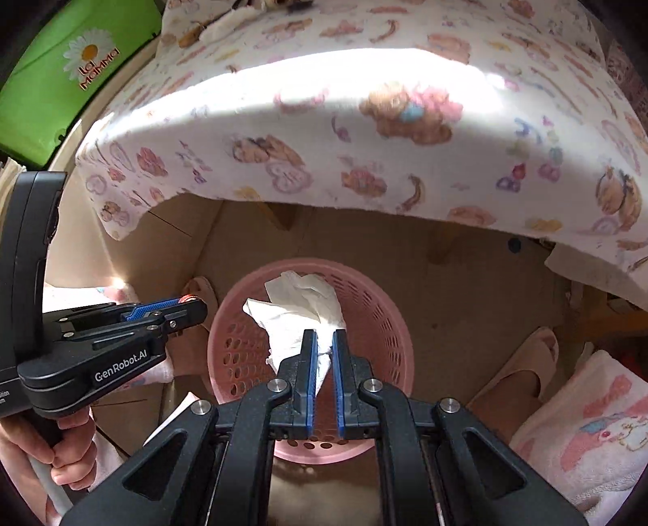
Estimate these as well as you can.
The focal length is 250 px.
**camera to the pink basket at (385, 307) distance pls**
0.249 metres

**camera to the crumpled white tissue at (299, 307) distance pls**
0.139 metres

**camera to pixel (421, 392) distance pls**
0.406 metres

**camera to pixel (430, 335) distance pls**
0.427 metres

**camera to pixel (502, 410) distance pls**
0.271 metres

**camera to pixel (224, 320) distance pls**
0.292 metres

